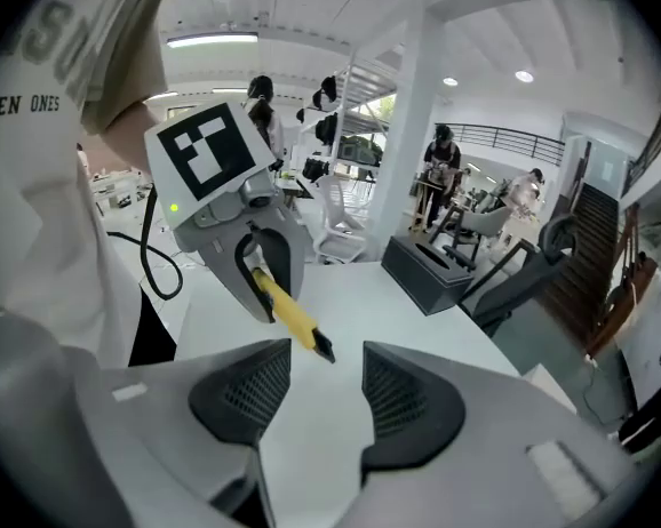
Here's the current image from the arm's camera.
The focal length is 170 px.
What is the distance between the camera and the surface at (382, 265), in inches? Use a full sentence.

The z-distance from the camera to the surface at (382, 265) is 18.9 in.

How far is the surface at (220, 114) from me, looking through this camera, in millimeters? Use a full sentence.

From the viewpoint of this photo, the surface at (220, 114) is 74 mm away.

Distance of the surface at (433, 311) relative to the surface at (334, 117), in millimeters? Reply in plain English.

Straight-line distance, the surface at (334, 117) to the surface at (433, 311): 1516 mm.

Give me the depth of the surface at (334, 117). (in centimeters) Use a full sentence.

The distance from the camera to the surface at (334, 117) is 111.8 cm.

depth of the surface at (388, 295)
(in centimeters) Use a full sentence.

The camera is separated from the surface at (388, 295) by 38.7 cm.

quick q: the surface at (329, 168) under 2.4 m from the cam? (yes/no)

yes

